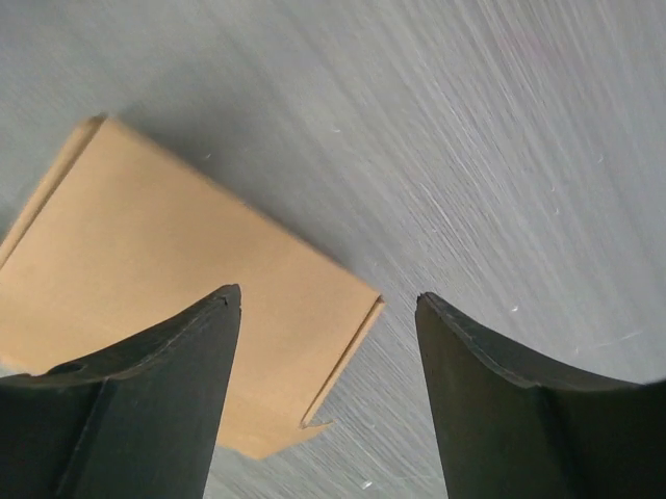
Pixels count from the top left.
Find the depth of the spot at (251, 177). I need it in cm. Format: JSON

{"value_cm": 25.7}

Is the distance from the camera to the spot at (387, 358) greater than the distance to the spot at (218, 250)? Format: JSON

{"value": true}

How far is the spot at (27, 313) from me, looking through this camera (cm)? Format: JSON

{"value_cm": 18.7}

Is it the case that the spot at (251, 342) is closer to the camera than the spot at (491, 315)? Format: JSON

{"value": true}

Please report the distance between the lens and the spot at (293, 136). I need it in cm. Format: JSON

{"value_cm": 26.2}

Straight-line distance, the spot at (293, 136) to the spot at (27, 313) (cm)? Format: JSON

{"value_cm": 17.2}

